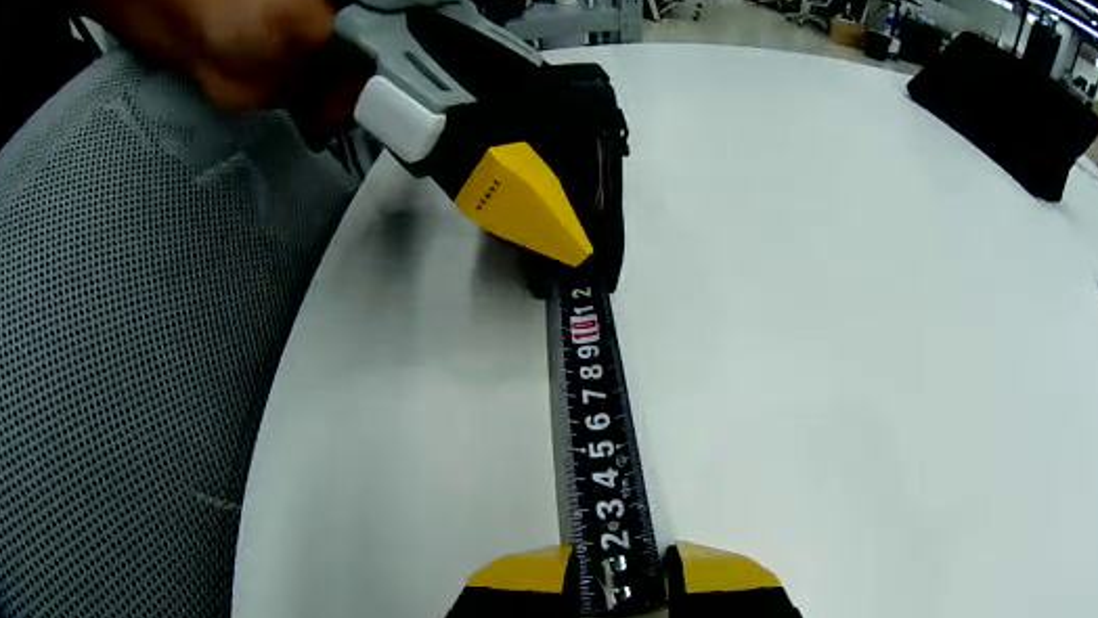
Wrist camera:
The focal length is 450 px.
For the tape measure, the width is 1.0 inches.
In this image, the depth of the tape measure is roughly 4.9 inches.
